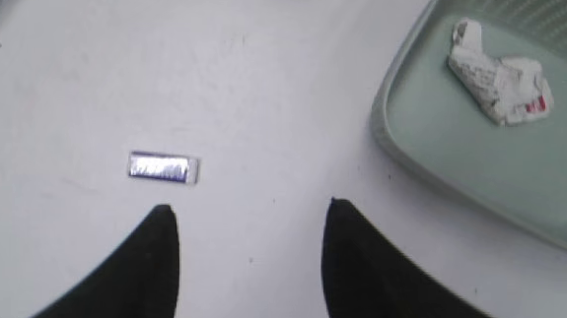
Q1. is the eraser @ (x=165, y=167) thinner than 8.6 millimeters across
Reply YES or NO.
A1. NO.

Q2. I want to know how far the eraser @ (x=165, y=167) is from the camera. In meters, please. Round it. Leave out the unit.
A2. 0.36

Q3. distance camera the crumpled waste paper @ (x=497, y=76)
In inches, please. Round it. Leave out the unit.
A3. 13

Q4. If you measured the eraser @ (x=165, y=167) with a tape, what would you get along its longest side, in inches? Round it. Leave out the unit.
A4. 2

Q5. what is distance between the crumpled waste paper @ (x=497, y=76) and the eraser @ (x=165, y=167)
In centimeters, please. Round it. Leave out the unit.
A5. 24

